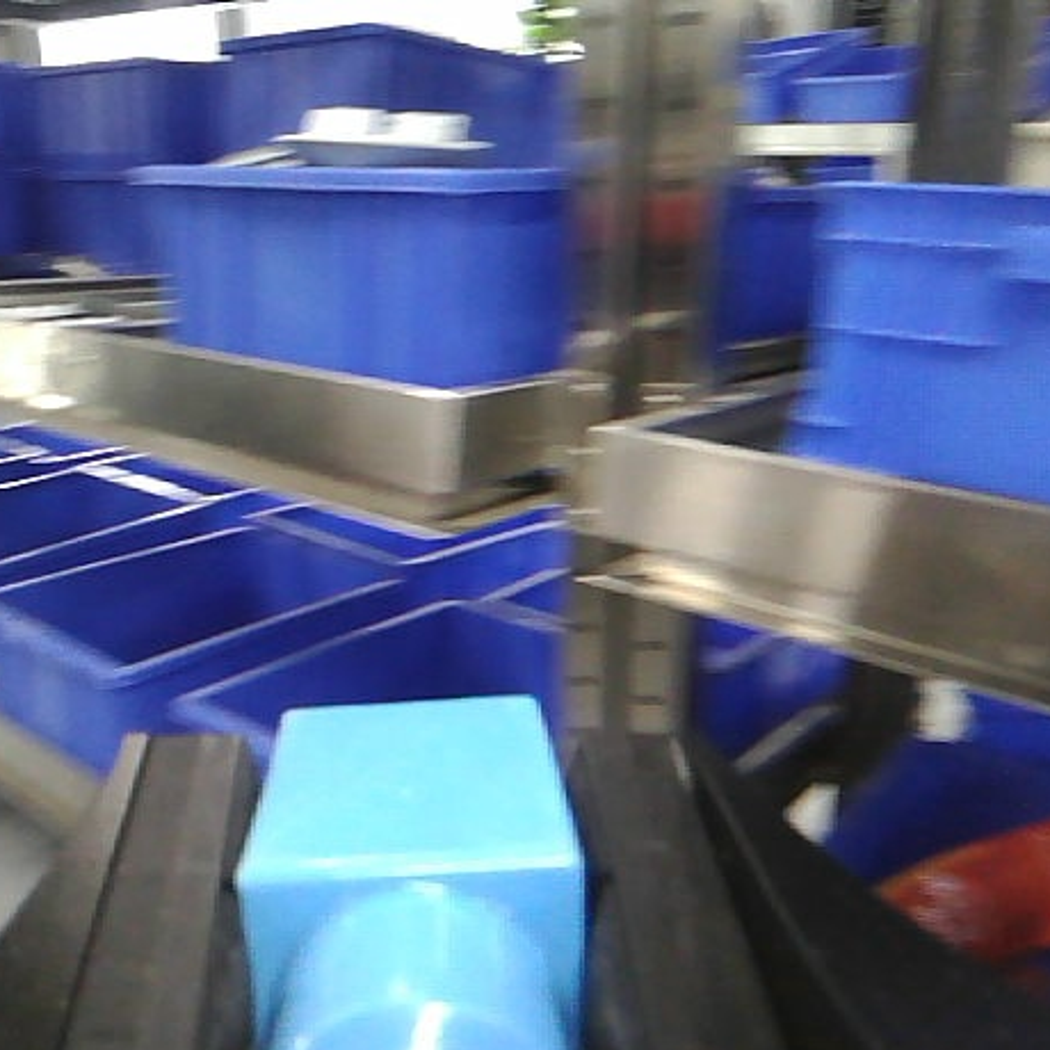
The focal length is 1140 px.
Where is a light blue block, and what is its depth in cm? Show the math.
Pixel: (414, 861)
Endpoints: (240, 895), (583, 895)
Span in the image = 583 - 240 = 343 px
Physical span ≈ 2.9 cm
Distance from the camera = focal length * physical span / span in the image = 1140 * 2.9 / 343 = 9.6 cm
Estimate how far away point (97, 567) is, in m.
1.499
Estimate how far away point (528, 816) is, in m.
0.103
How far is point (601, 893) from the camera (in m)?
0.095
